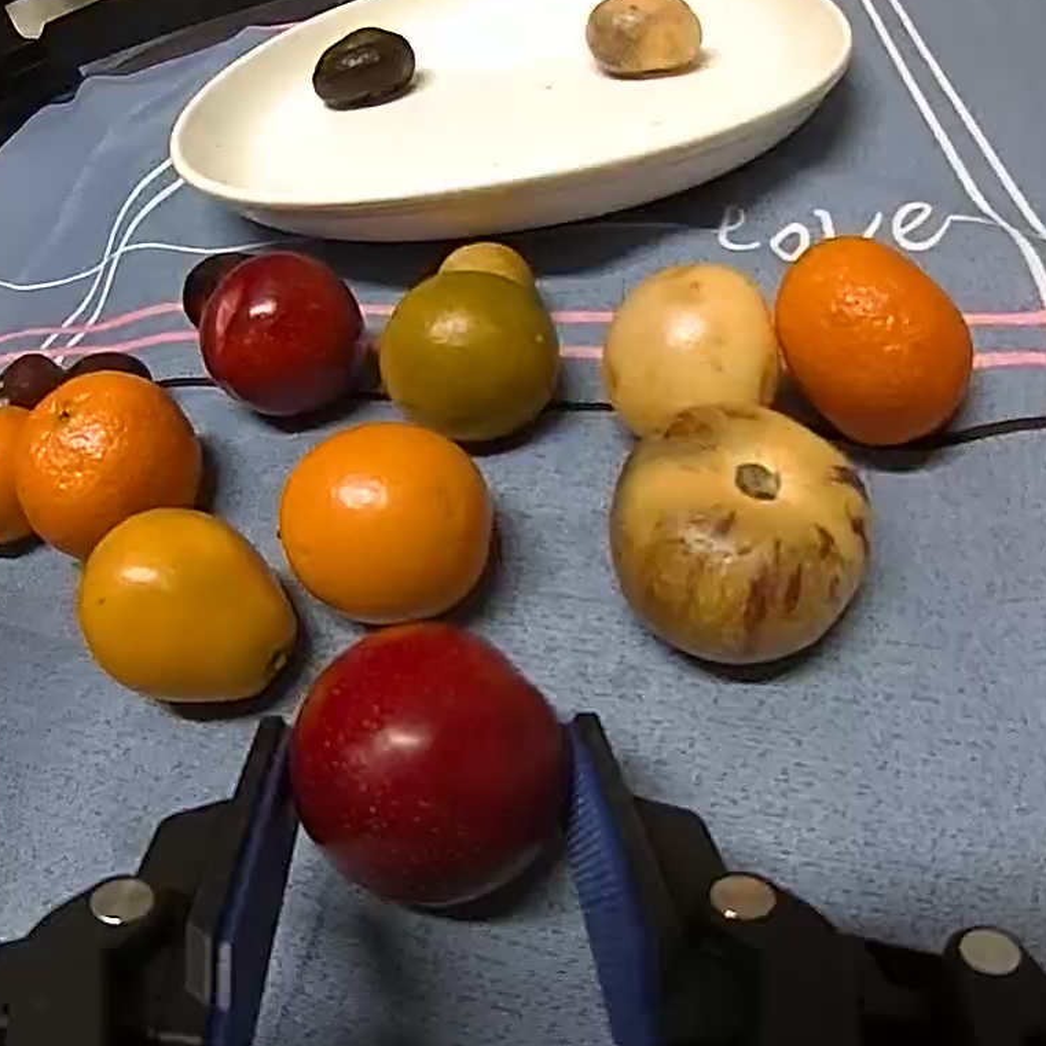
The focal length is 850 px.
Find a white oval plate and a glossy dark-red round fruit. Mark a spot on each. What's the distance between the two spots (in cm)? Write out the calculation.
White oval plate: pixel (512, 134), depth: about 27.7 cm
Glossy dark-red round fruit: pixel (428, 760), depth: about 9.9 cm
Offset across the image: about 17.0 cm
Depth offset = 27.7 - 9.9 = 17.8 cm
Total distance = sqrt(offset across the image^2 + depth offset^2) = sqrt(17.0^2 + 17.8^2) = 24.6 cm
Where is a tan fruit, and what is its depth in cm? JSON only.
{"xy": [740, 518], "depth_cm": 12.4}
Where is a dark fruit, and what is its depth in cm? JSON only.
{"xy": [359, 72], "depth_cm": 31.1}
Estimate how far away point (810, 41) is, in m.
0.246
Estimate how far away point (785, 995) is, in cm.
6.0
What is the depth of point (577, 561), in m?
0.161
